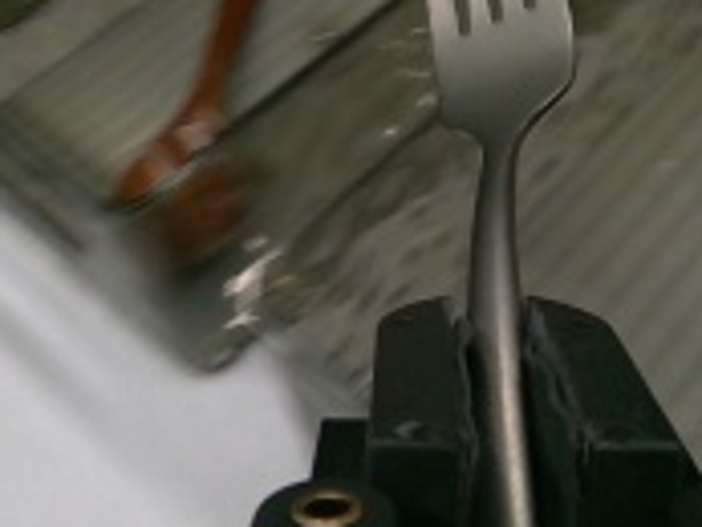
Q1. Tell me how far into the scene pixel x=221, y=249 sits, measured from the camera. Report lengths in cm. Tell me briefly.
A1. Looking through the camera, pixel x=221, y=249 is about 22.6 cm away.

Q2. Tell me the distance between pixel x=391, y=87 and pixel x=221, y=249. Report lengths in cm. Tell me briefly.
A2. A straight line from pixel x=391, y=87 to pixel x=221, y=249 would be 6.5 cm long.

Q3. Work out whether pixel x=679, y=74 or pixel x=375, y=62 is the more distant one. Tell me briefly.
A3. Of pixel x=679, y=74 and pixel x=375, y=62, the one with the larger depth is pixel x=679, y=74.

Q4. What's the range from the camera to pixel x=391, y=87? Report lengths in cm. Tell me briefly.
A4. The range from the camera to pixel x=391, y=87 is 24.4 cm.

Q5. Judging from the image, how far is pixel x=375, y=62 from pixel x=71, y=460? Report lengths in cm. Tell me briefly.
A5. Between pixel x=375, y=62 and pixel x=71, y=460, the distance is 13.6 cm.

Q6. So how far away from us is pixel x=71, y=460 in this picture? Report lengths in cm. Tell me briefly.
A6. Pixel x=71, y=460 appears at a camera distance of 24.5 cm.

